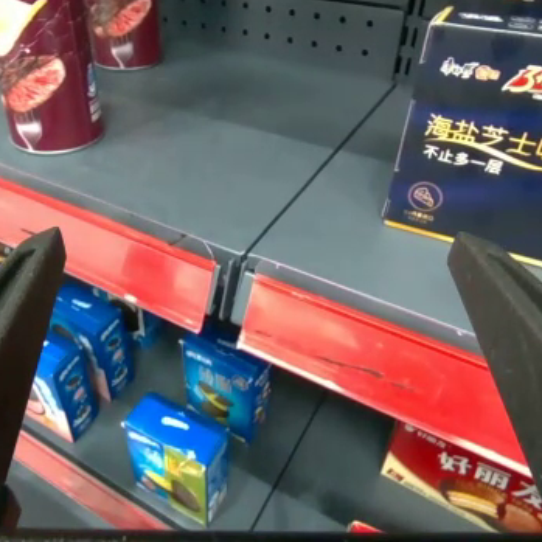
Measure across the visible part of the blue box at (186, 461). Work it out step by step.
Actual size ≈ 12.5 cm
Edges: (124, 429), (226, 482)
Size in pixels = sqrt((226 - 124)^2 + (482 - 429)^2) = 115 px
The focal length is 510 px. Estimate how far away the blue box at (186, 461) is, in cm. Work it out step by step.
Depth = focal length * actual size / size in pixels = 510 * 12.5 / 115 = 55.4 cm
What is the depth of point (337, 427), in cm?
65.1
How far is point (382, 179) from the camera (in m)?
0.337
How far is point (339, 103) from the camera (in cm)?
43.0
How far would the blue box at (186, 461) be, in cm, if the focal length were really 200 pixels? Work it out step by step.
Depth = focal length * actual size / size in pixels = 200 * 12.5 / 115 = 21.7 cm
